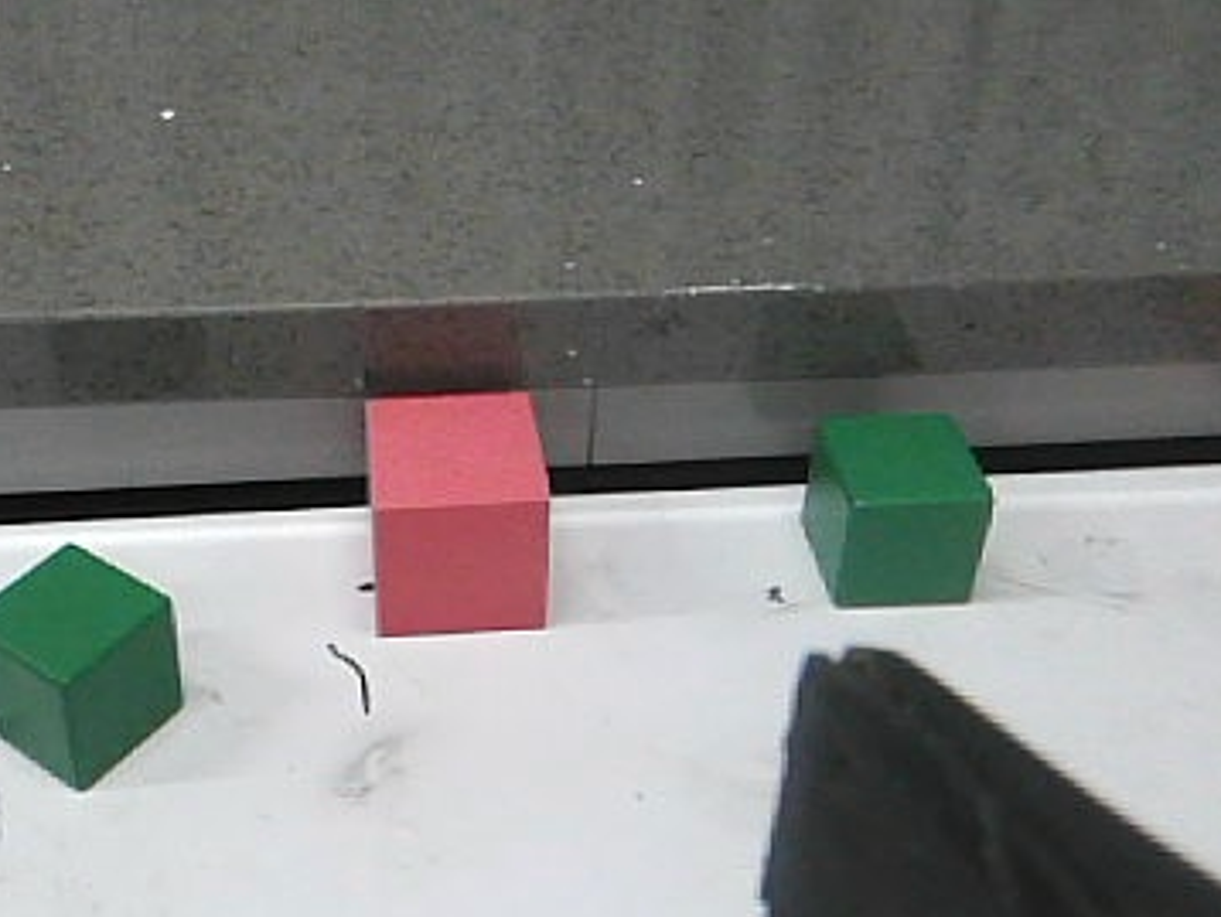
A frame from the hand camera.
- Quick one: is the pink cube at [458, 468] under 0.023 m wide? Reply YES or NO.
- NO
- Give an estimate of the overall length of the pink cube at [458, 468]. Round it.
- 0.08 m
